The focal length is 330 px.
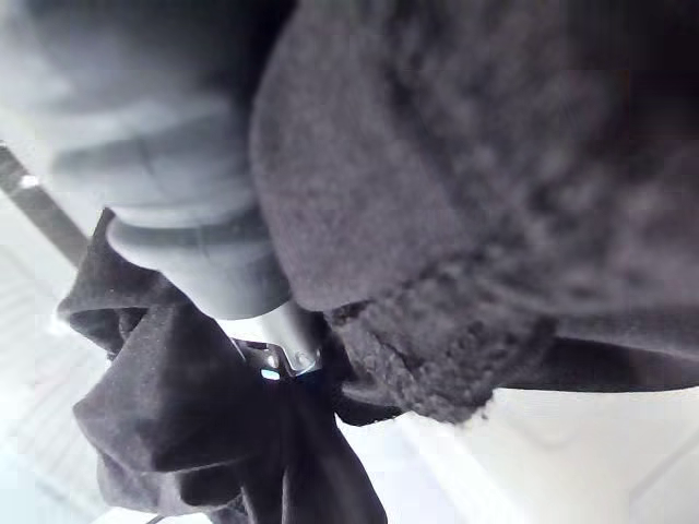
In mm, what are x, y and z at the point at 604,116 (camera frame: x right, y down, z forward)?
(28, -17, 35)

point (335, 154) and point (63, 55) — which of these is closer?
point (63, 55)

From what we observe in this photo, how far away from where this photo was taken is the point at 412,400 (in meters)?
0.071

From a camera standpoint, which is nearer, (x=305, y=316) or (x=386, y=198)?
(x=386, y=198)

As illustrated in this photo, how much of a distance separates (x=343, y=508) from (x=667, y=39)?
136mm

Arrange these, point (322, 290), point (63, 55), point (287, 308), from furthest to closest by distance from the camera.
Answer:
1. point (287, 308)
2. point (322, 290)
3. point (63, 55)

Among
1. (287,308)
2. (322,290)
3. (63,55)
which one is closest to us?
(63,55)

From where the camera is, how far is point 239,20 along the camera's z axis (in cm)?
3.3

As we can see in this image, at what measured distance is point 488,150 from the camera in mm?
40

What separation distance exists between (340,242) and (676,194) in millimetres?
42

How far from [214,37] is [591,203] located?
0.046 m

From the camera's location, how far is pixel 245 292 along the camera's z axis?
76mm

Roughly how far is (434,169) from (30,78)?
46mm

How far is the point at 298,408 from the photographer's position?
11.6 centimetres

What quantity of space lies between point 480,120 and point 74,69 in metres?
0.043

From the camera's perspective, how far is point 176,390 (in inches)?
4.41

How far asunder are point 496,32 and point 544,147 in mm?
13

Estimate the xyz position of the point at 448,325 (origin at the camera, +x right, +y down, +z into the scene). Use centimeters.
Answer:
(2.0, 1.0, 6.0)

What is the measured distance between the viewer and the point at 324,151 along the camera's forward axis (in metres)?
0.053

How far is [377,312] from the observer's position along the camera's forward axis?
0.220 feet

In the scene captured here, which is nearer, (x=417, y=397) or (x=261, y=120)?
(x=261, y=120)

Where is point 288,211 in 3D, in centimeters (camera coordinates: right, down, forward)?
(-0.9, -1.2, 6.1)

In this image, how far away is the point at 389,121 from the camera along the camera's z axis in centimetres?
4.0
